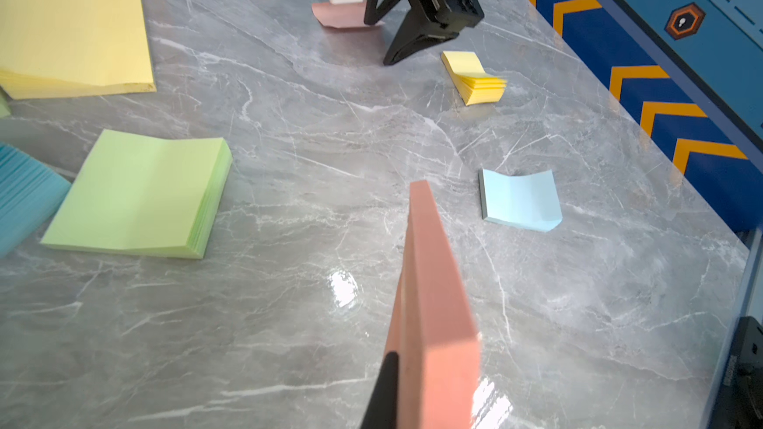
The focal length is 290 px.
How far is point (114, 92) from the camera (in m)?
0.22
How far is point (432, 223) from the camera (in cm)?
8.5
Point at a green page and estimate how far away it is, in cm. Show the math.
Position in the image: (132, 203)
Edges: (128, 252), (137, 135)
Size in the image = sqrt((137 - 128)**2 + (252 - 135)**2) = 117 px
Actual size ~ 7.9 cm
Distance from the camera = focal length * actual size / size in the image = 290 * 7.9 / 117 = 19.6 cm
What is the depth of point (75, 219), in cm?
17.1
